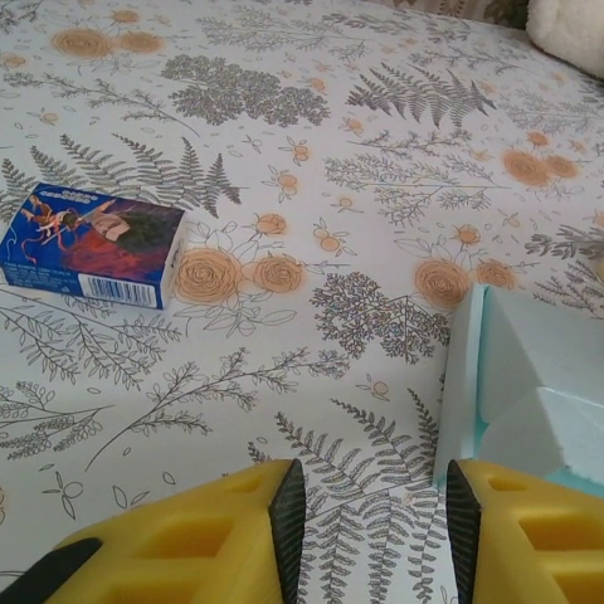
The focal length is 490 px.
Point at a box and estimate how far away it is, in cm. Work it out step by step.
Location: (73, 242)
Edge pixels: (80, 296), (98, 193)
Span in the image = √((98 - 80)² + (296 - 193)²) = 105 px
True span ≈ 5.5 cm
Distance from the camera = focal length · true span / span in the image = 490 · 5.5 / 105 = 25.7 cm
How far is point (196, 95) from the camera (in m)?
0.368
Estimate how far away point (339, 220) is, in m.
0.328
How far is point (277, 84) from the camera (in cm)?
40.2
